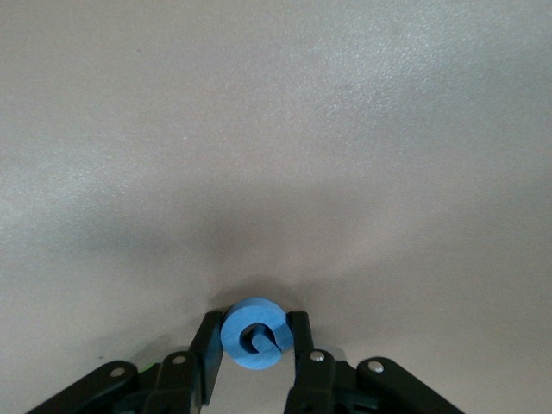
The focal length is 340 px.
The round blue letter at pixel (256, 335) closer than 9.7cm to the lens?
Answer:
no
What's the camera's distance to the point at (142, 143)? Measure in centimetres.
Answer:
14.3
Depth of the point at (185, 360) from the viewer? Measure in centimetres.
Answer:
11.5
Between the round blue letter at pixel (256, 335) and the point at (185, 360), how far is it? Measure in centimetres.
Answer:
4.0
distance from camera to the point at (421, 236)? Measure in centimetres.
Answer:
14.9
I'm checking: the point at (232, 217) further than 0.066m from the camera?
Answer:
yes
